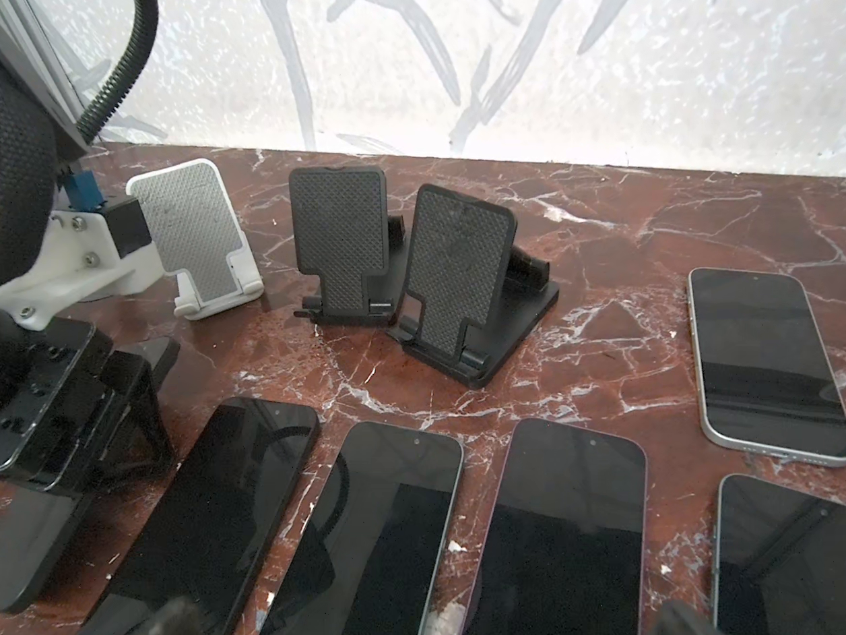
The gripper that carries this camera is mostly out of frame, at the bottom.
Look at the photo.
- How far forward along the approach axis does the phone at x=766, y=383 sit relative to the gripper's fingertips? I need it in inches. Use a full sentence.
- Only counting the approach direction, the phone at x=766, y=383 is forward of the fingertip plane by 6.7 inches.
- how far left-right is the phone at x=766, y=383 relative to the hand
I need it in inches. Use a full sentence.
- The left/right gap between the gripper fingers and the phone at x=766, y=383 measures 8.2 inches to the right.
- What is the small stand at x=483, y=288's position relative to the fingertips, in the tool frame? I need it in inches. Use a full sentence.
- Expressed in the hand's own frame, the displacement to the small stand at x=483, y=288 is 1.6 inches to the right, 0.1 inches up and 7.6 inches forward.
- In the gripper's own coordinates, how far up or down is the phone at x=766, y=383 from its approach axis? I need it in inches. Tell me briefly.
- It's 1.8 inches down in the gripper's frame.
